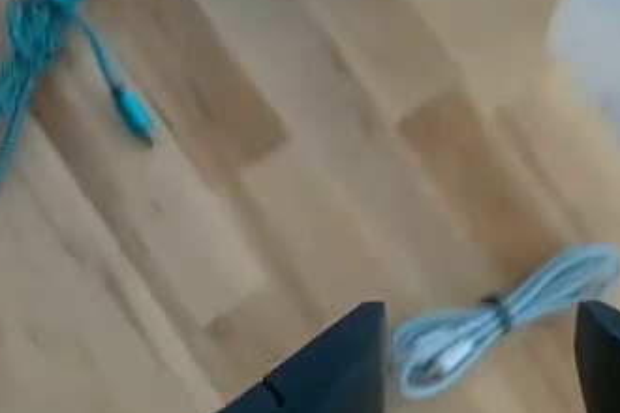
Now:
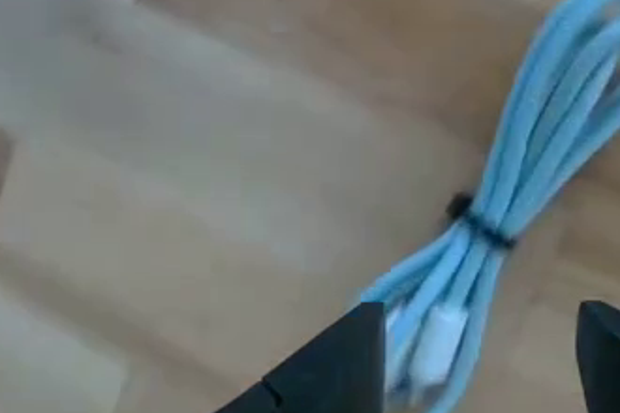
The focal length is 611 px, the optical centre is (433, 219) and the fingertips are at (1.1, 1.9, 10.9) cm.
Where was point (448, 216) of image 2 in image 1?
[480, 301]
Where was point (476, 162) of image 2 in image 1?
[505, 284]
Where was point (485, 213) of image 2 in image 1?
[509, 307]
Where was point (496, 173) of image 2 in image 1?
[521, 294]
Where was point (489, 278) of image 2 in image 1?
[489, 339]
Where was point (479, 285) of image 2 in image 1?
[484, 339]
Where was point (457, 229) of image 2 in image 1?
[489, 309]
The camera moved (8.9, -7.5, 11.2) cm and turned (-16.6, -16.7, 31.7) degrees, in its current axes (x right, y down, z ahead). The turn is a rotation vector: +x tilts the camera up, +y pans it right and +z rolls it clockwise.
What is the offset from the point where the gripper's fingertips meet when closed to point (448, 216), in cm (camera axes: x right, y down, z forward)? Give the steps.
Same point in image 1: (480, 301)
Lens distortion: small
With the camera's turn undone = (480, 301) rotated by (16.6, 16.7, -31.7) degrees = (652, 38)
Shift in x = 652 − 448 = 204 px
Pixels from centre = 652 − 433 = 219 px
Depth = (focal length × move right − pixels from centre × move ahead) / shift = (611 × 8.9 − 219 × 11.2) / 204 = (5437.9 − 2452.8) / 204 = 2985.1 / 204 = 14.6 cm
Right of the camera = (x − centre x) × depth / focal length = (448 − 433) × 14.6 / 611 = 0.4 cm
Down from the camera = (y − centre y) × depth / focal length = (216 − 219) × 14.6 / 611 = -0.1 cm
Offset = (right, down, depth) − fingertips = (0.4, -0.1, 14.6) − (1.1, 1.9, 10.9) = (-0.7, -2.0, 3.7) cm
Between the fingers? no
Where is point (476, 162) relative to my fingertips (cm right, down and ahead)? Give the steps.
Same point in image 1: (505, 284)
Lens distortion: small
With the camera's turn undone = (505, 284) rotated by (16.6, 16.7, -31.7) degrees = (669, 6)
Shift in x = 669 − 476 = 193 px
Pixels from centre = 669 − 433 = 236 px
Depth = (focal length × move right − pixels from centre × move ahead) / shift = (611 × 8.9 − 236 × 11.2) / 193 = (5437.9 − 2643.2) / 193 = 2794.7 / 193 = 14.5 cm
Right of the camera = (x − centre x) × depth / focal length = (476 − 433) × 14.5 / 611 = 1.0 cm
Down from the camera = (y − centre y) × depth / focal length = (162 − 219) × 14.5 / 611 = -1.4 cm
Offset = (right, down, depth) − fingertips = (1.0, -1.4, 14.5) − (1.1, 1.9, 10.9) = (-0.1, -3.3, 3.6) cm
Between the fingers? no
